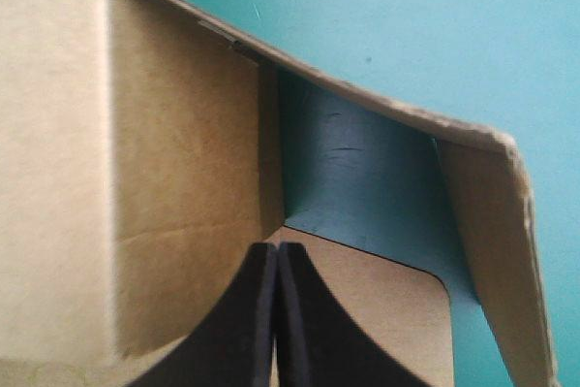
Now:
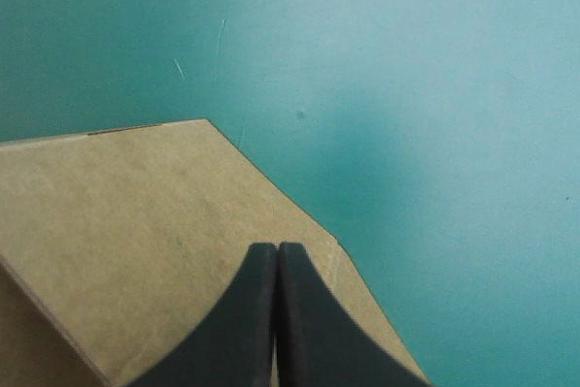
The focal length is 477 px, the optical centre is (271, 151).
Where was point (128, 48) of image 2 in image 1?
out of view
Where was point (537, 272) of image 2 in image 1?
out of view
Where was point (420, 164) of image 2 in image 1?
[480, 111]
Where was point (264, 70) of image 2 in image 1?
[337, 17]
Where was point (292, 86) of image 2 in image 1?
[362, 33]
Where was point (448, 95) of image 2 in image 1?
[512, 47]
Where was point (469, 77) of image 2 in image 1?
[532, 30]
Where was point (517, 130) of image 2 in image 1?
[576, 82]
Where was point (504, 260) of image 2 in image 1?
[556, 206]
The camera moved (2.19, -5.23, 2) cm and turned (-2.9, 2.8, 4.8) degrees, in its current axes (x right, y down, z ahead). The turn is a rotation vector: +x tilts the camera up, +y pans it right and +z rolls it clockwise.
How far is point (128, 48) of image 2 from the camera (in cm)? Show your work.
Match in image 1: out of view, so can't triangulate
Estimated depth ≈ 27.9 cm
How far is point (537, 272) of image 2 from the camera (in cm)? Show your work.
Match in image 1: out of view, so can't triangulate
Estimated depth ≈ 24.7 cm
